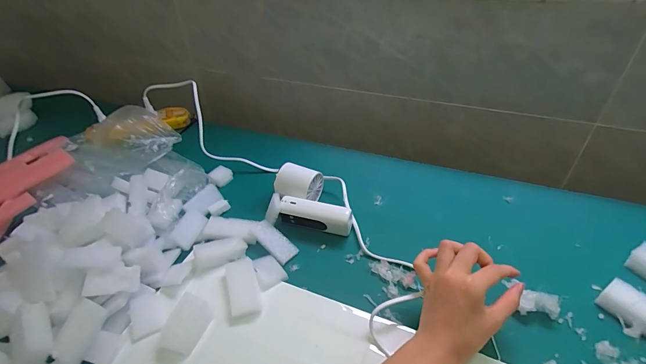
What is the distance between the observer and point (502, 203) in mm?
494

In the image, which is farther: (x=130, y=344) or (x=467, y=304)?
(x=130, y=344)

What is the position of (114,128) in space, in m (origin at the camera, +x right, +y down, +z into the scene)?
(-0.335, -0.086, 0.555)

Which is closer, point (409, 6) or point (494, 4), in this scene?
point (494, 4)

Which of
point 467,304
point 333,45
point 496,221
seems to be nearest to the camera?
point 467,304

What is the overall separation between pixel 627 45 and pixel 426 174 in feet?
1.039

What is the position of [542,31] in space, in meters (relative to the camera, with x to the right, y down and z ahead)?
(0.317, -0.218, 0.500)

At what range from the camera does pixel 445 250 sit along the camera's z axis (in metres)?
0.340

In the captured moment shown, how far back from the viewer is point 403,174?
22.26 inches

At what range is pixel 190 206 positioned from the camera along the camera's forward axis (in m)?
0.485

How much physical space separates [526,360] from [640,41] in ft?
1.463

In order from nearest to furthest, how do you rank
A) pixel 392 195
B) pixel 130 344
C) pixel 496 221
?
pixel 130 344
pixel 496 221
pixel 392 195

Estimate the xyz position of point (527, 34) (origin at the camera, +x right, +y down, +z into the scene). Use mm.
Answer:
(300, -217, 508)

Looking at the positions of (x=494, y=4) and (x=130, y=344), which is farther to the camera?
(x=494, y=4)

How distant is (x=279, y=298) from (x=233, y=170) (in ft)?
0.814

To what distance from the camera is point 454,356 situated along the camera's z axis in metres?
0.294

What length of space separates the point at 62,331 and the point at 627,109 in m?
0.786

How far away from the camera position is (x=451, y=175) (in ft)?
1.852

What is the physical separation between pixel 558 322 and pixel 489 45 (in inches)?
15.61

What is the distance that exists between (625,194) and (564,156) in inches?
4.30

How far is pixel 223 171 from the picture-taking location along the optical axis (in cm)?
56.3

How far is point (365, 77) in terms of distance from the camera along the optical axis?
679mm

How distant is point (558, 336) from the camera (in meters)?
0.354
